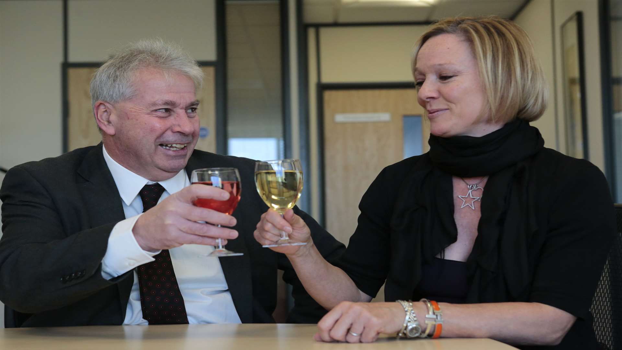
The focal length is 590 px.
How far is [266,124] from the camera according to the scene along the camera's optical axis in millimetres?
4934

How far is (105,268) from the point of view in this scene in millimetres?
1387

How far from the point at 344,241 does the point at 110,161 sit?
16.4ft

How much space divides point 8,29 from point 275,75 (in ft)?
7.44

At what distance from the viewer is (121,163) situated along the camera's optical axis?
1998 mm

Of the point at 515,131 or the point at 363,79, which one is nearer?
the point at 515,131

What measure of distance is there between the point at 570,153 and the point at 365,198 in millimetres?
4038

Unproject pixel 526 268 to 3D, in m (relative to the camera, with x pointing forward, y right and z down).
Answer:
(1.45, 0.53, 0.23)

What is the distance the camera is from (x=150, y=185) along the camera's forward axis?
77.1 inches

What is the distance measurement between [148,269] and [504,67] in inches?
46.1

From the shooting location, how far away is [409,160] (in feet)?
6.23

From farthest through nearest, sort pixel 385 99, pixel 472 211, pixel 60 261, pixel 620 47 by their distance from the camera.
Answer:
1. pixel 385 99
2. pixel 620 47
3. pixel 472 211
4. pixel 60 261

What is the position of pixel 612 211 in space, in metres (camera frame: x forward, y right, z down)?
(1.44, 0.73, 0.09)

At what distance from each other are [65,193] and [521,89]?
135 centimetres

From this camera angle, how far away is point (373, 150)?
268 inches

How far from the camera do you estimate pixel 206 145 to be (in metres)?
4.92

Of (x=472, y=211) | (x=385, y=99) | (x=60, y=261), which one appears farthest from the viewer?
(x=385, y=99)

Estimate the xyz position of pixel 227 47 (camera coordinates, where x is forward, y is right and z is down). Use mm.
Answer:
(4949, -697, -1065)

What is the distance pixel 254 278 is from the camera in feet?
6.52

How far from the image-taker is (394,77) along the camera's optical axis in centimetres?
683

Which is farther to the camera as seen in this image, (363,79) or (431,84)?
(363,79)

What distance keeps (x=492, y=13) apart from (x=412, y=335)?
574 centimetres

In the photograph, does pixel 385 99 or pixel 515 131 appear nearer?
pixel 515 131
